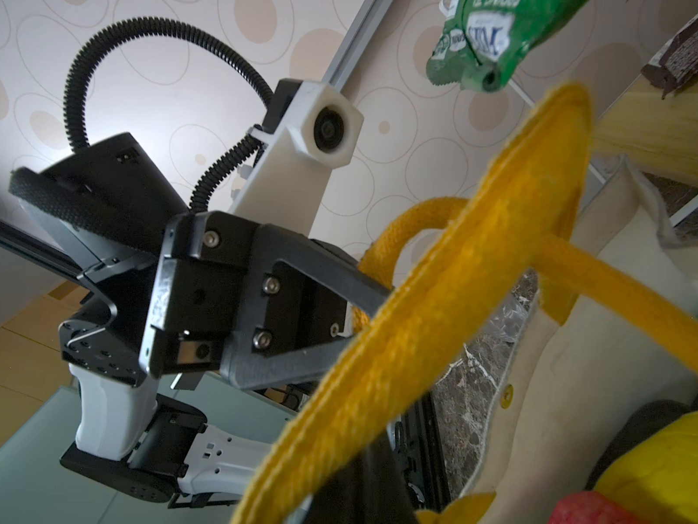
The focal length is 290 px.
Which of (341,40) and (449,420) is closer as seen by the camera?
(341,40)

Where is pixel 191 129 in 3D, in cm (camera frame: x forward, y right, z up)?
(48.3, -25.4, 20.2)

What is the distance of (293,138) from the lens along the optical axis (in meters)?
0.148

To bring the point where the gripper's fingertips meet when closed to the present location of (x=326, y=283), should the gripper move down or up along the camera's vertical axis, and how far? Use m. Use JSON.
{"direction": "up", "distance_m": 0.043}

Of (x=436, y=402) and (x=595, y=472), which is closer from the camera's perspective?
(x=595, y=472)

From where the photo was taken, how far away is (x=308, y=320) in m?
0.138

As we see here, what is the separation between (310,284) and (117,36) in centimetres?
14.0

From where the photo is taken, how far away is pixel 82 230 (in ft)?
0.521

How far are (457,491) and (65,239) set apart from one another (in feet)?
1.623

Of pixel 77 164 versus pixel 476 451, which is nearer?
pixel 77 164

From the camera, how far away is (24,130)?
1.654 feet

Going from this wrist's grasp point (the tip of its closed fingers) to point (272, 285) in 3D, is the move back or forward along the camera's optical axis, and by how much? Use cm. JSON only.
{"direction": "forward", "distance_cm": 2.8}

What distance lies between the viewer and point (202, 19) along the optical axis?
407 mm

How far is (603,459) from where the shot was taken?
0.239 metres

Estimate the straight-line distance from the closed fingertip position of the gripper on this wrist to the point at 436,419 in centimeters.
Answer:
48.4

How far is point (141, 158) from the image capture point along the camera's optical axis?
177 millimetres

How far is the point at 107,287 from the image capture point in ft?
0.633

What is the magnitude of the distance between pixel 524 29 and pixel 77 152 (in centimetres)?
19.8

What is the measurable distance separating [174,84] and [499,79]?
0.519 metres

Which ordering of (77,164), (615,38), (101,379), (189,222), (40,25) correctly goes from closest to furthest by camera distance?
(189,222) → (77,164) → (101,379) → (615,38) → (40,25)

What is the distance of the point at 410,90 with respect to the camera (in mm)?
430

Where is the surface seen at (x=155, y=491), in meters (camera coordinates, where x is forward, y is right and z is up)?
(0.340, -0.217, -0.242)

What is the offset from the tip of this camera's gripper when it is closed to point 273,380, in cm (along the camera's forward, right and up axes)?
(1.9, -3.1, 0.8)

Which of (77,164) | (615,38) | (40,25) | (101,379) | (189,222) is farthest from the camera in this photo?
(40,25)

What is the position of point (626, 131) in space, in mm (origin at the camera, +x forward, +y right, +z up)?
(257, 256, 112)

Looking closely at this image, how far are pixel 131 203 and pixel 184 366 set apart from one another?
10.1 cm

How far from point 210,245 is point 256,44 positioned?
41.5 cm
